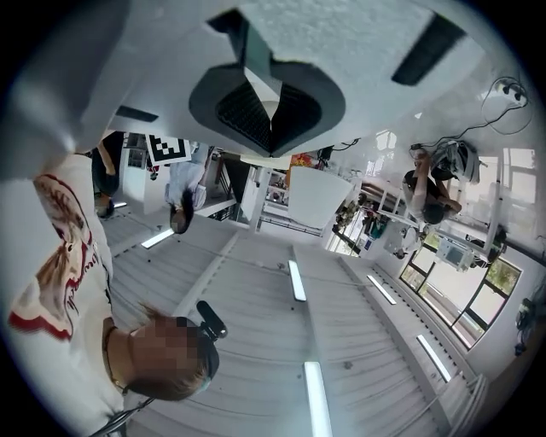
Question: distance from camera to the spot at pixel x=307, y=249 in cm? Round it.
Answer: 453 centimetres

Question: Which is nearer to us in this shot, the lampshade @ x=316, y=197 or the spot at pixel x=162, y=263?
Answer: the lampshade @ x=316, y=197

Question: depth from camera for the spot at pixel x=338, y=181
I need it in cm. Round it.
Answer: 32 centimetres

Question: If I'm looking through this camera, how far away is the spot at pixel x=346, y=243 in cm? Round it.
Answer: 522 centimetres

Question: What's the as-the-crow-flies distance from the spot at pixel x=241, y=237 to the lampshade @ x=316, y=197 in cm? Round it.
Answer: 418 centimetres

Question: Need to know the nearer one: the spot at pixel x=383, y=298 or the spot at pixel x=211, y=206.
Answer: the spot at pixel x=383, y=298

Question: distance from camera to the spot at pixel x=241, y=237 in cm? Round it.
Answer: 428 centimetres

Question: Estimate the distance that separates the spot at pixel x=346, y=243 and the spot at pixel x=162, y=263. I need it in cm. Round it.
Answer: 636 centimetres

